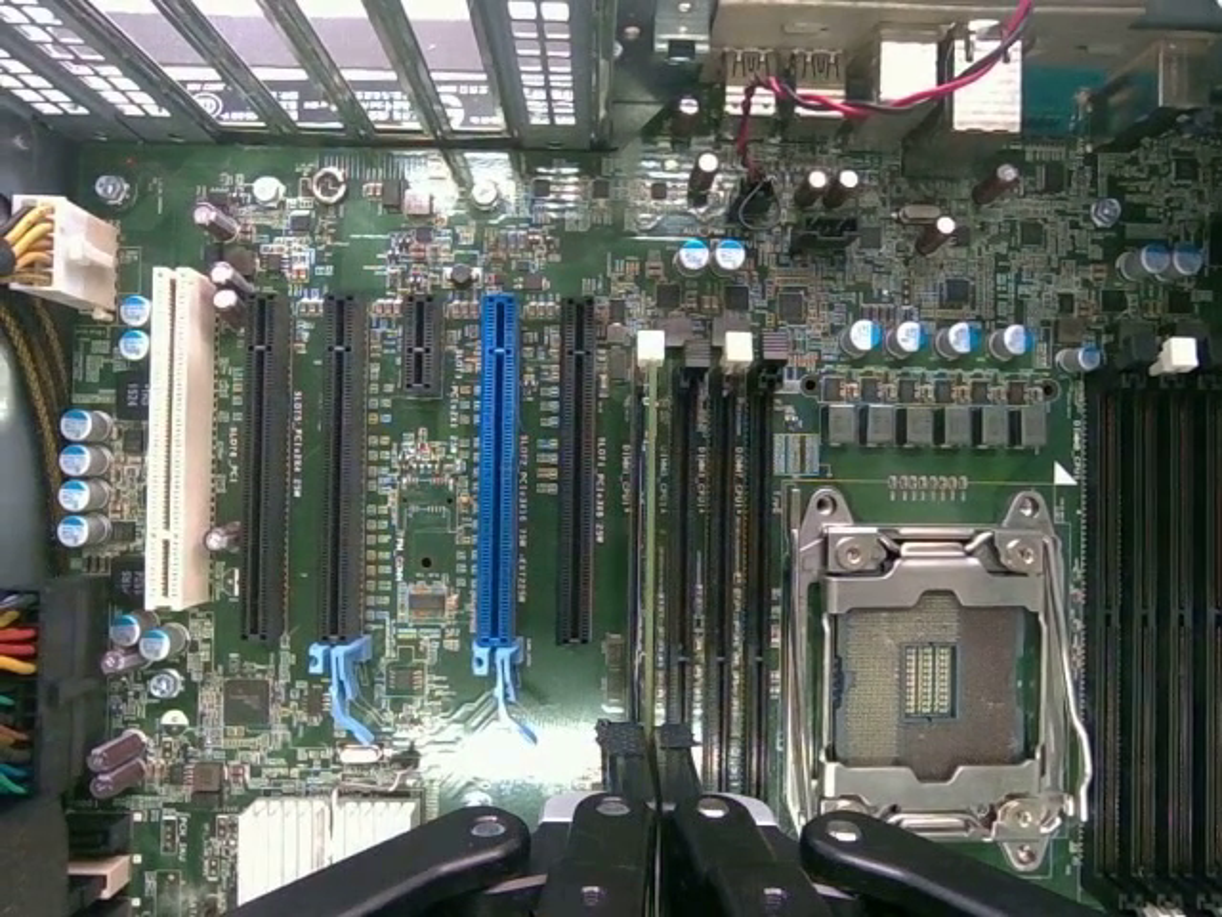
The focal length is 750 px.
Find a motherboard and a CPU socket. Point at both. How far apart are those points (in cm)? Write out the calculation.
Motherboard: at (566, 444), depth: about 20.1 cm
CPU socket: at (930, 698), depth: about 20.3 cm
Difference in the image plane: about 12.0 cm
Depth difference = 20.3 - 20.1 = 0.2 cm
Distance = sqrt(difference in the image plane^2 + depth difference^2) = sqrt(12.0^2 + 0.2^2) = 12.0 cm
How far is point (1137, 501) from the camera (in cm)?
20.6
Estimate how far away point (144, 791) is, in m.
0.200
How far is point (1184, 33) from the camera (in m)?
0.182
